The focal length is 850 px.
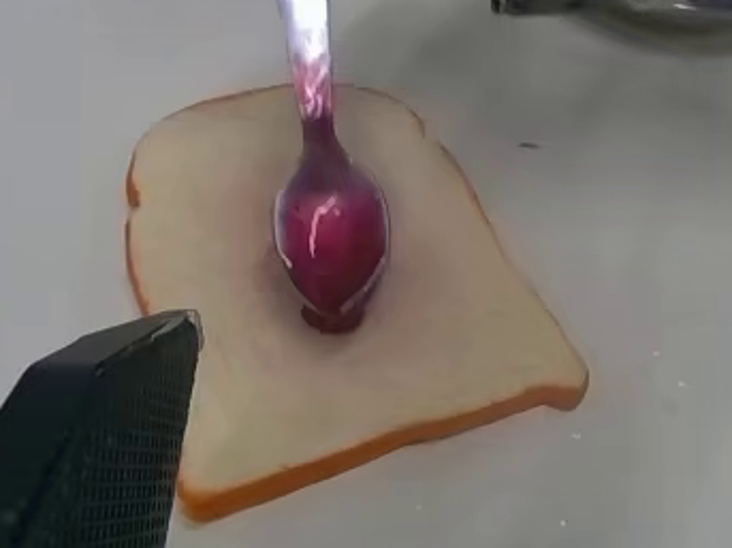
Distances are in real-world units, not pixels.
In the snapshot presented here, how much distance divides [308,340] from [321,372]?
1.0 cm

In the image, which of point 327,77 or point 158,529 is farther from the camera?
point 327,77

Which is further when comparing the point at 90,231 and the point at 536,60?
the point at 536,60

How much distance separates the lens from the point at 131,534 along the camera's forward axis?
0.080 meters

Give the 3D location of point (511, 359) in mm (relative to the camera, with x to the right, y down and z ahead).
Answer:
(39, 23, 221)

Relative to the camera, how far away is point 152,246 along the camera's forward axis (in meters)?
0.245

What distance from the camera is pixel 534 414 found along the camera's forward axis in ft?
0.741

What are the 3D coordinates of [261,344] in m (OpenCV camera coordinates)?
(-0.027, 0.018, 0.224)

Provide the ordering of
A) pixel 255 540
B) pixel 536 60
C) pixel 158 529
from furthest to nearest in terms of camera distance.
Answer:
pixel 536 60 > pixel 255 540 > pixel 158 529

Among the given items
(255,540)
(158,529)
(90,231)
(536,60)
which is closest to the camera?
(158,529)

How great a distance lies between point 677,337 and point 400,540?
0.102 meters

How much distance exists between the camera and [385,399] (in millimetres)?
214

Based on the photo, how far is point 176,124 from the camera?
0.282 m

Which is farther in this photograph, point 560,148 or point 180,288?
point 560,148

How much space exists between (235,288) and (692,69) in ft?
0.662

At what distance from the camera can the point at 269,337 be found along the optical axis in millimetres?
225

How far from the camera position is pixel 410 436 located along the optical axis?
0.214 meters

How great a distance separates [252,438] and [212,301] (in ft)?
0.141

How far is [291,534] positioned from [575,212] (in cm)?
13.6

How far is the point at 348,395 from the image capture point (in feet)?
0.706

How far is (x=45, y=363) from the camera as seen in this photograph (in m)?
0.079

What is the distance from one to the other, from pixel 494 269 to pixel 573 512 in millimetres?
70

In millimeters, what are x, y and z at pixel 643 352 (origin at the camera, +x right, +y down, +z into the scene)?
(80, 23, 238)
